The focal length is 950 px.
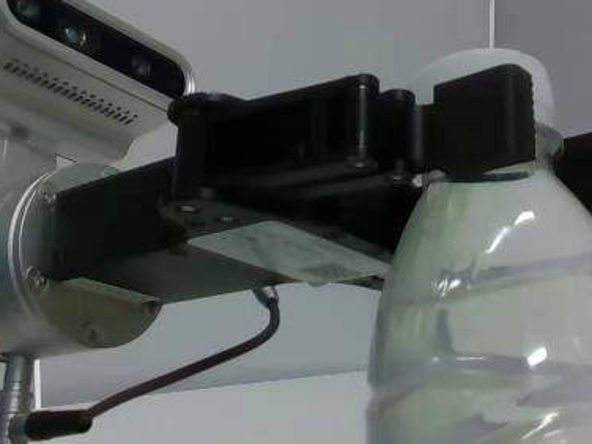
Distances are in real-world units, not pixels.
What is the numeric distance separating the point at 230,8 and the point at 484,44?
0.23 metres

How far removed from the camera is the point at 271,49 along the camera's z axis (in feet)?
2.59

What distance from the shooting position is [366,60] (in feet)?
2.68

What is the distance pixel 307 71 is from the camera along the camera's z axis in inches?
31.57

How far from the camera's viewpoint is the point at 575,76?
0.74 m

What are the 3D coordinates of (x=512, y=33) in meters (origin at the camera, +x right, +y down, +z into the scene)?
(0.187, -0.162, 0.819)

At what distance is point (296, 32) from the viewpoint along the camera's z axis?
2.605ft

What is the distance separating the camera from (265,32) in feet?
2.58

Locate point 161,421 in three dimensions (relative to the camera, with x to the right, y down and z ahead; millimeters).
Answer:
(-100, 148, 716)

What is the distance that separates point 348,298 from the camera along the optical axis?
2.761ft

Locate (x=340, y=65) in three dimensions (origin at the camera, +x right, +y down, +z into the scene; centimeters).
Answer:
(3.8, -13.4, 81.0)

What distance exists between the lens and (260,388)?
0.80 m

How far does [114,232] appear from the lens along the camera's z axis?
0.25 meters

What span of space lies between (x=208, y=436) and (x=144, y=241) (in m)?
0.47

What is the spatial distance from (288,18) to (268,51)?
0.03m
